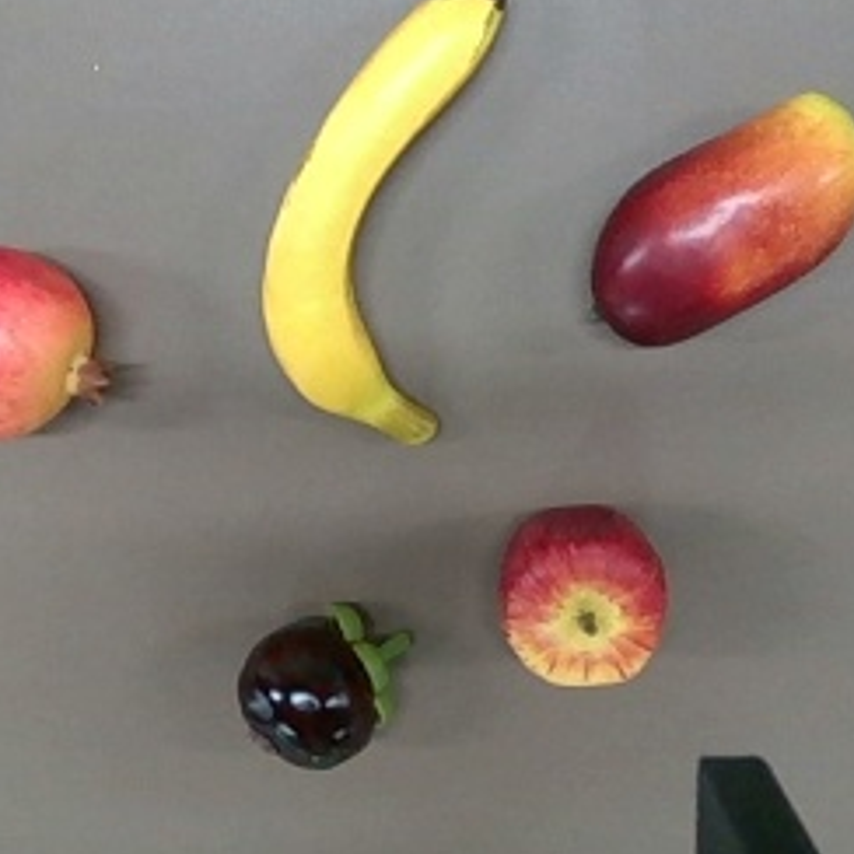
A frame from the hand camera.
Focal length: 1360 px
Prompt: If you kept only the pixel columns with index below width / 2, would the apple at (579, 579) still be visible?
Response: no

Prompt: If the image were rotated 180 degrees, which side of the banana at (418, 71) would the apple be on, left or right?
Response: left

